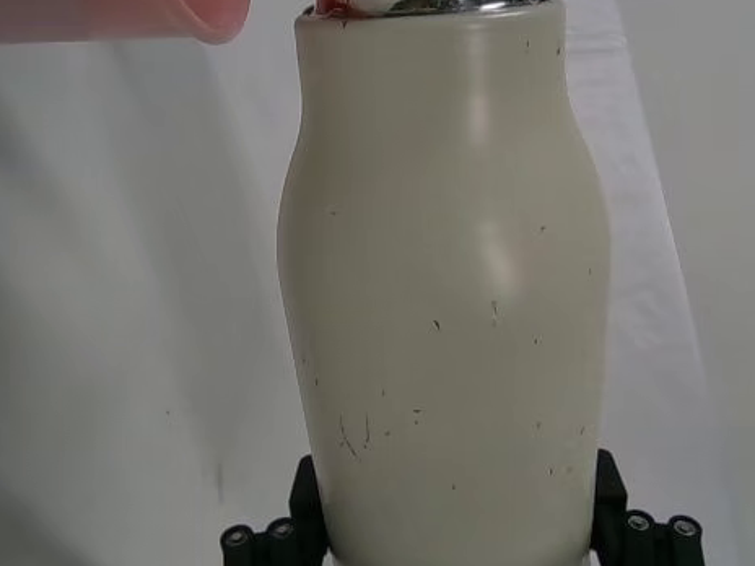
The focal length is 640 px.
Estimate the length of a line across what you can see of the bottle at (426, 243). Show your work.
Actual size ≈ 5.9 cm
Edges: (280, 243), (607, 243)
Size in the image = 607 - 280 = 327 px
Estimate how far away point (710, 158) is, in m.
0.59
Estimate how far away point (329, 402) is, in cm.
12.4
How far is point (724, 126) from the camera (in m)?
0.60
